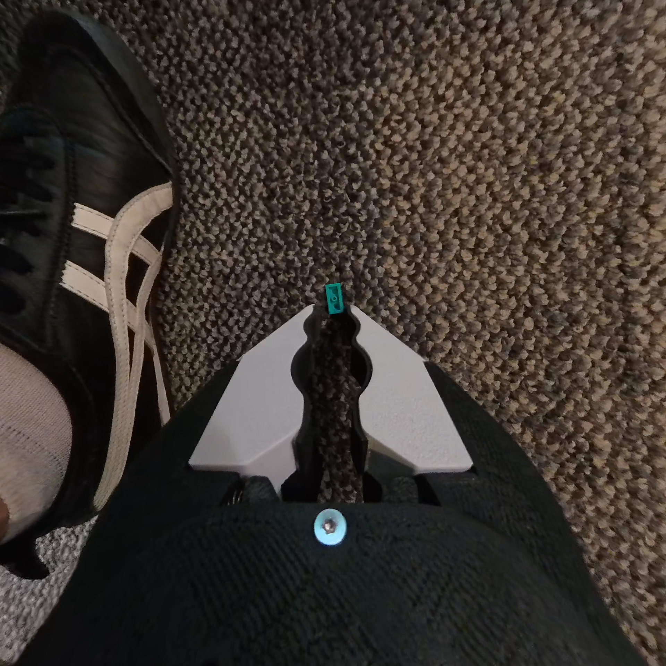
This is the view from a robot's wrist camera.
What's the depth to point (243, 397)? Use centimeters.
Approximately 8 centimeters.
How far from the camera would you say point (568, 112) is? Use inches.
The depth is 5 inches.
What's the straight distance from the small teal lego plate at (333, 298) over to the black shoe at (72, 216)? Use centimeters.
Roughly 13 centimeters.
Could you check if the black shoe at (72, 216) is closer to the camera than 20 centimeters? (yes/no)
yes
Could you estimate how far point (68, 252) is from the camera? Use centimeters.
13 centimeters from the camera.
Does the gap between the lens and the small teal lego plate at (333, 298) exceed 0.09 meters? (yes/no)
yes
